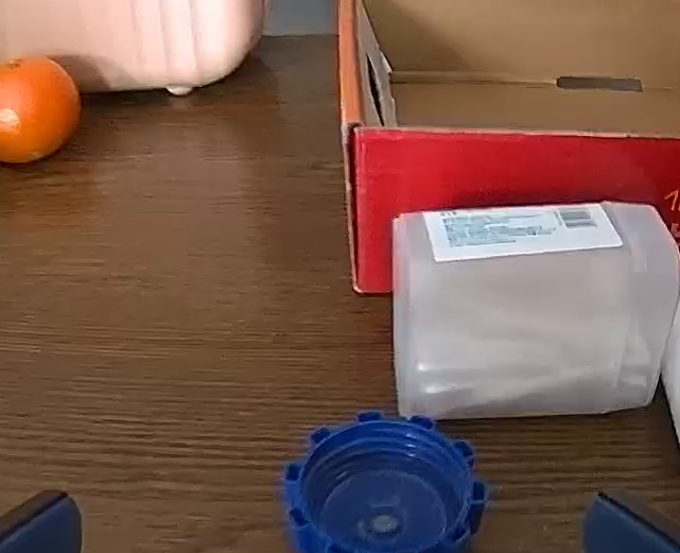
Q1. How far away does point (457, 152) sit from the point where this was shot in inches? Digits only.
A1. 10.4

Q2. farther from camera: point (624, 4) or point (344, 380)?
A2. point (624, 4)

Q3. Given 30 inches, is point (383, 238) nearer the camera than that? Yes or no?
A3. yes

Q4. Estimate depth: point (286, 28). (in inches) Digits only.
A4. 120.4

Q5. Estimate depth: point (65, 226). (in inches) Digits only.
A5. 14.0

